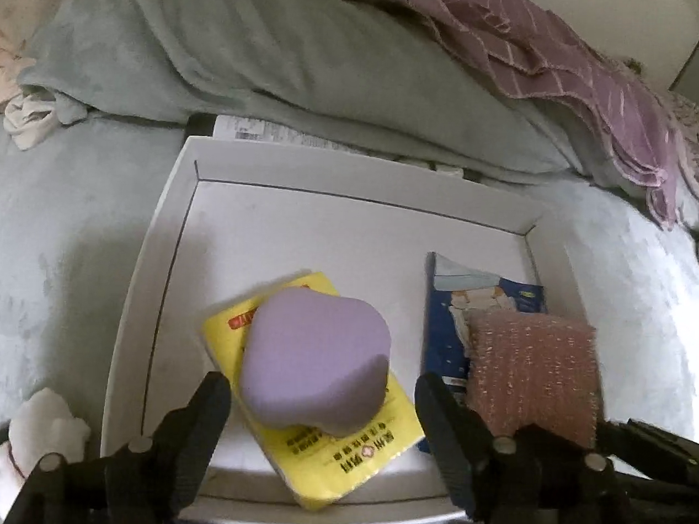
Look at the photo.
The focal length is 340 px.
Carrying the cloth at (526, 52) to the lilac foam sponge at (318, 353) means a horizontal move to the left in the frame.
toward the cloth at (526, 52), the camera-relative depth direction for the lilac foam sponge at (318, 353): farther
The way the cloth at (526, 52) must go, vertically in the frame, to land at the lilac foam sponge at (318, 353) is down.
